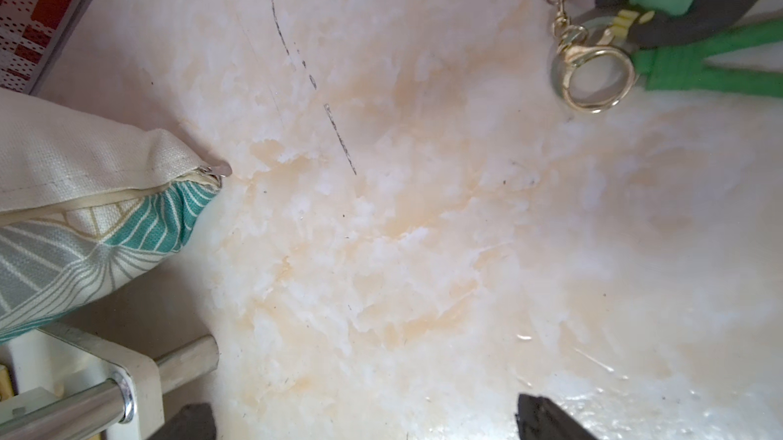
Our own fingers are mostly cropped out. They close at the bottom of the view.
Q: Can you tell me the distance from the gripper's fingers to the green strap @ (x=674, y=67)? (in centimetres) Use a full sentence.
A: The distance from the fingertips to the green strap @ (x=674, y=67) is 15.2 cm.
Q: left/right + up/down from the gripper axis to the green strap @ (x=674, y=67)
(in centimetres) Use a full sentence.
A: The in-plane displacement from the gripper axis to the green strap @ (x=674, y=67) amounts to 10.7 cm to the right and 8.6 cm up.
